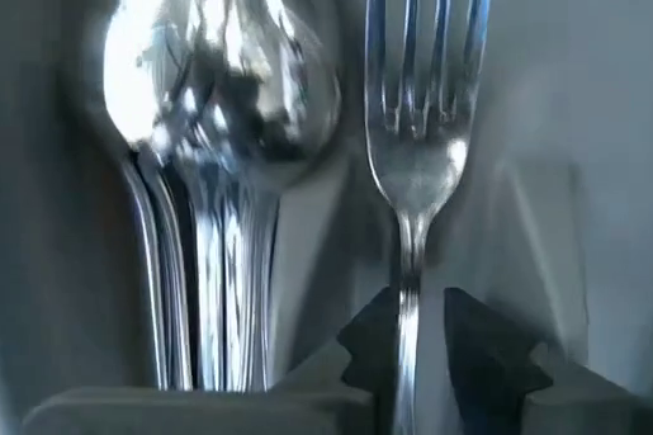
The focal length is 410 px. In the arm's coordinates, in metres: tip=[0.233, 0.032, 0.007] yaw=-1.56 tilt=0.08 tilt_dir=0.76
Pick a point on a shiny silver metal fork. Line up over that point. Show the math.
Shiny silver metal fork: at (416, 140)
Going straight down, the gripper lands at: (425, 287)
Gap right in the image ≈ -0.004 m
Gap up in the image ≈ 0.042 m
Image right, in the arm's axes = (cos(yaw), sin(yaw)) = (cos(-1.56), sin(-1.56)) = (0.011, -1.000)
Image up, in the arm's axes = (-sin(yaw), cos(yaw)) = (1.000, 0.011)
Move = gap right × image right + gap up × image up = -0.004 × (0.011, -1.000) + 0.042 × (1.000, 0.011) = (0.042, 0.004) m
New position = tip + move = (0.233, 0.032) + (0.042, 0.004) = (0.275, 0.036) m
Length of the move = √(0.042² + 0.004²) = 0.042 m
Lined up already (within 0.02 m)? 0.042 ≥ 0.02, so no
